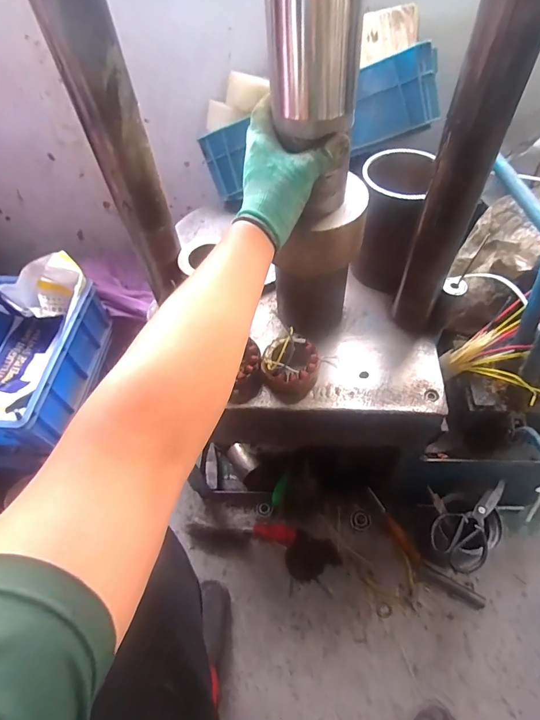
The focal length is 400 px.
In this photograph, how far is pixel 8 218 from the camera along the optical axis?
123.6 cm

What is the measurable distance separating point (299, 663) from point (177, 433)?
0.73m

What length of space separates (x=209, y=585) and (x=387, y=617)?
0.36 m

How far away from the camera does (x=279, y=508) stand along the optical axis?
2.974 ft

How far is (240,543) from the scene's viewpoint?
878 millimetres

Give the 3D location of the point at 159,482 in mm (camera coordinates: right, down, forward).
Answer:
(-74, 83, 271)

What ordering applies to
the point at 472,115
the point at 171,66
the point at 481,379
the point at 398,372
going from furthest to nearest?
the point at 171,66
the point at 481,379
the point at 398,372
the point at 472,115

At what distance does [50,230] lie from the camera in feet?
4.13

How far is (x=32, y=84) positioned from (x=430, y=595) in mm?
1411

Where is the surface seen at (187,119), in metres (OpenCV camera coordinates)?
(-0.198, -0.586, 0.999)

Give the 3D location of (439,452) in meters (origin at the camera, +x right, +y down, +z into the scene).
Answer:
(0.312, 0.172, 0.710)

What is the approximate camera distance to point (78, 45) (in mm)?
379

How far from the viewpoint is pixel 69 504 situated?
23.0 centimetres

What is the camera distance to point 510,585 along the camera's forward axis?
78.7cm

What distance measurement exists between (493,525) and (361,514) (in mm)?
271

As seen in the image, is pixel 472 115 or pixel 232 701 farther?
pixel 232 701

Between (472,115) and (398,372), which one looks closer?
(472,115)

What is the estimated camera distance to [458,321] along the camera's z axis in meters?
0.75

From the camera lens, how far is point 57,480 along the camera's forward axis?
24.1cm

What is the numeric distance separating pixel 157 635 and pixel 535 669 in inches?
28.52

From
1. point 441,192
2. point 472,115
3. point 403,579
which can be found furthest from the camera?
point 403,579

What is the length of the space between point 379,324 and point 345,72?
37.4 cm

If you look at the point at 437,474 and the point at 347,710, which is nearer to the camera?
the point at 347,710
